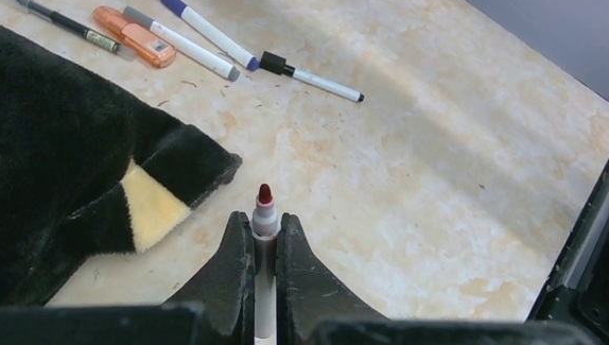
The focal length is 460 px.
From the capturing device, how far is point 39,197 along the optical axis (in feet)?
0.622

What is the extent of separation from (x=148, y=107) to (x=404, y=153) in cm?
24.4

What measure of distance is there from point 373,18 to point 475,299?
1.101 ft

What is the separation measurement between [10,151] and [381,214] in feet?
0.900

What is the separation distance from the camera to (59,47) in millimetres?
368

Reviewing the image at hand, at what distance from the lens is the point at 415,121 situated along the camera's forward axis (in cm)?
45.8

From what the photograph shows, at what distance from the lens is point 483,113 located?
50.1 centimetres

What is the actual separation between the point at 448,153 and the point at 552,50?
1.159 feet

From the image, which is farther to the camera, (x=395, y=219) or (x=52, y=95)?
(x=395, y=219)

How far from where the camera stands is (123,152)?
244mm

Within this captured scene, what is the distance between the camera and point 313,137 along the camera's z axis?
1.318ft

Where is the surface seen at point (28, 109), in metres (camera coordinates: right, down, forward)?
(-0.115, -0.026, 0.180)

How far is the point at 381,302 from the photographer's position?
0.331 meters

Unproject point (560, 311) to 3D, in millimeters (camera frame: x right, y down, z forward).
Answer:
(199, 109, 374)

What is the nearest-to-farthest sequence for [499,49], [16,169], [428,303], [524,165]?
[16,169], [428,303], [524,165], [499,49]

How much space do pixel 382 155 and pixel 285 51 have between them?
0.144 meters

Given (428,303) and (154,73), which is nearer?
(428,303)

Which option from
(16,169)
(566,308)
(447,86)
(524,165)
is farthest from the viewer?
(447,86)

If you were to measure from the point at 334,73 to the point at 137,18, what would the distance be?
195 mm

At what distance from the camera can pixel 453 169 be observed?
0.436m

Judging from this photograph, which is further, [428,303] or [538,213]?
[538,213]

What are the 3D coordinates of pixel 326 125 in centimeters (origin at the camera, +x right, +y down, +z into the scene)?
(1.9, -4.2, 41.5)

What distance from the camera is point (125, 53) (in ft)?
1.259
